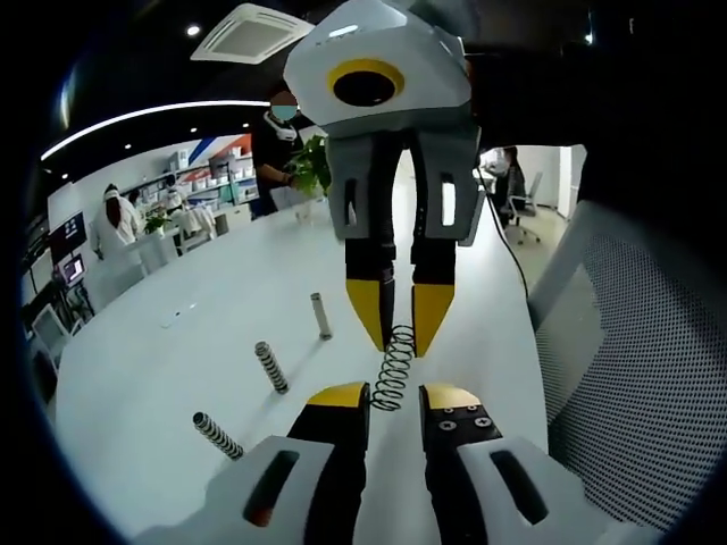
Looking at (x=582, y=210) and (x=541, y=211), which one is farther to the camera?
(x=541, y=211)

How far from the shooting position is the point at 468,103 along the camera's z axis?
0.242 ft

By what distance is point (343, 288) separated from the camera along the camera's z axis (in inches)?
14.77

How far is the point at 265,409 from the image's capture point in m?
0.18

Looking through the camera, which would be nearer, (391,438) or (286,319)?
(391,438)

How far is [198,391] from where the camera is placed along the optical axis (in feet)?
0.60

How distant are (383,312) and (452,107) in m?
0.10

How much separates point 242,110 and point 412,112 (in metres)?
4.81

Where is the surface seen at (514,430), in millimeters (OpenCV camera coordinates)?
(100, 119, 140)

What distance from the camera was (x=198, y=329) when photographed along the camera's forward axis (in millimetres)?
287

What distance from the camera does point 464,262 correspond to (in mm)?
427

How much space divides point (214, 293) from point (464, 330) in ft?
1.51

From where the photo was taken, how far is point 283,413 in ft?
0.57

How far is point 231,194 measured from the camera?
2865 mm

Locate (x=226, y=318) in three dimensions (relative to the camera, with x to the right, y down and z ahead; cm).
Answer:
(-25.2, 6.2, 31.5)

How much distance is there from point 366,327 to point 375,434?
9.8 cm

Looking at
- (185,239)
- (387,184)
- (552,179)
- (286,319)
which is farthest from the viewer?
(552,179)

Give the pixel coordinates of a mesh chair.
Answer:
(648, 342)

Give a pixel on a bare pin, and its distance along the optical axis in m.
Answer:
(320,317), 0.261 m
